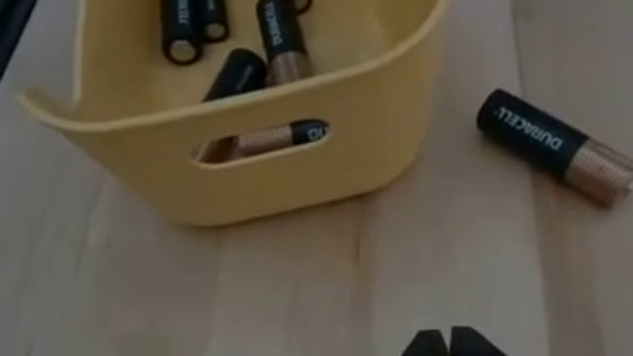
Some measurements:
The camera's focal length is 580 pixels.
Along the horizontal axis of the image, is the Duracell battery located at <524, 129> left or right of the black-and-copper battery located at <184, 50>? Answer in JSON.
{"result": "right"}
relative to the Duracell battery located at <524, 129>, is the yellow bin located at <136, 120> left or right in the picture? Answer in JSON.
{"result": "left"}
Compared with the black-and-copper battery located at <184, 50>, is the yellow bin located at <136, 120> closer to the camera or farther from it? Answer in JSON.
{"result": "closer"}
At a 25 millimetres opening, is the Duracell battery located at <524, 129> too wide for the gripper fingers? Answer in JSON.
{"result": false}
